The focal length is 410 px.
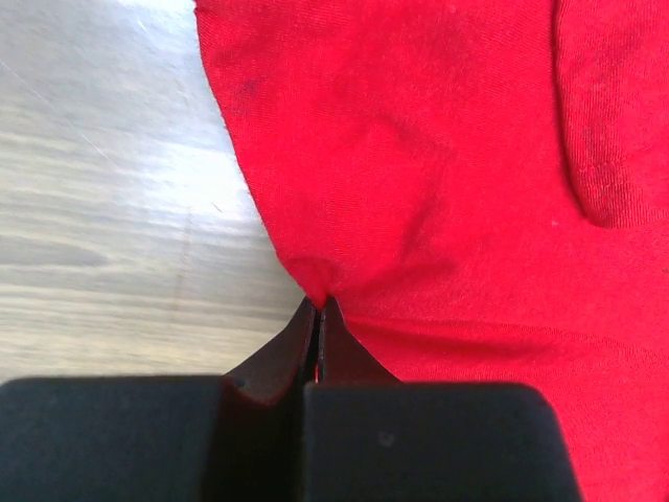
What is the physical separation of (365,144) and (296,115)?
0.023 metres

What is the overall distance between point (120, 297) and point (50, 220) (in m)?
0.035

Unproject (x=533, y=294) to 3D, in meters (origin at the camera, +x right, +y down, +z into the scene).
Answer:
(0.071, 0.014, 0.148)

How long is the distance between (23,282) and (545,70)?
18.9 centimetres

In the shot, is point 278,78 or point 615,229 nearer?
point 278,78

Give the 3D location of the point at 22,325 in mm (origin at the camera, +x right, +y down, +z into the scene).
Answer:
(-121, 27, 156)

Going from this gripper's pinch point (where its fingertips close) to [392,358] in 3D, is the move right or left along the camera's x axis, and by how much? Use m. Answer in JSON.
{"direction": "right", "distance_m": 0.027}

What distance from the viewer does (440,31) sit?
11.3 cm

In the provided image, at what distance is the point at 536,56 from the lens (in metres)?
0.118

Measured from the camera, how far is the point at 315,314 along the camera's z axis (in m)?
0.126

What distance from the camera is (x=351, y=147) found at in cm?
12.6

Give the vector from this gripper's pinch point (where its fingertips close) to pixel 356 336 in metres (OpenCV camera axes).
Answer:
(0.014, 0.011, 0.002)

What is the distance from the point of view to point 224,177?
0.131 meters

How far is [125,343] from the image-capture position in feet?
0.524

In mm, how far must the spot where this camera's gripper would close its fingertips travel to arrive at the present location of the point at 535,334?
83

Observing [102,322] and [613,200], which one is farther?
[102,322]

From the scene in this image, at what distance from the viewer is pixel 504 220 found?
13.8cm

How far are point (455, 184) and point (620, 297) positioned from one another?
0.262 ft

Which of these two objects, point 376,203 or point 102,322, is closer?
point 376,203

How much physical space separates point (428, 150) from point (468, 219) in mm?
28

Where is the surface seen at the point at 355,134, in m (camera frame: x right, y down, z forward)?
(0.006, -0.037, 0.125)

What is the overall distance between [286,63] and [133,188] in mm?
64

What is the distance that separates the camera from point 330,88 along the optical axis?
0.120m

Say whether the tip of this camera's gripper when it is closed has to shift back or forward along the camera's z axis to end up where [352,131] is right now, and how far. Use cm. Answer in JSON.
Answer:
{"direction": "back", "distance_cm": 2.4}

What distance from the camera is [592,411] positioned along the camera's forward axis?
0.563ft
